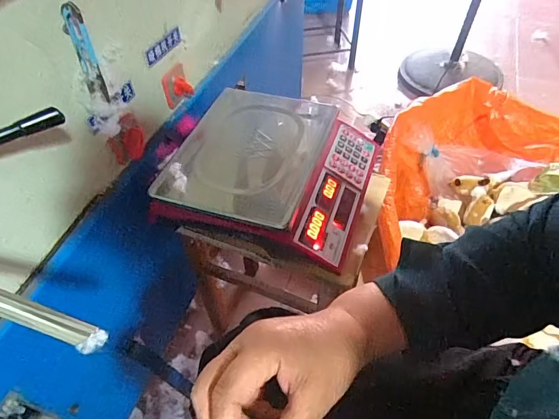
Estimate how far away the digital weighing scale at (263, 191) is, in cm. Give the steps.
Endpoints: (148, 188), (349, 251)
True size: about 35.6 cm
Size in the image = sqrt((349 - 148)^2 + (251 - 188)^2) = 211 px
Focal length: about 400 px
Depth = focal length * true size / size in the image = 400 * 35.6 / 211 = 67.5 cm
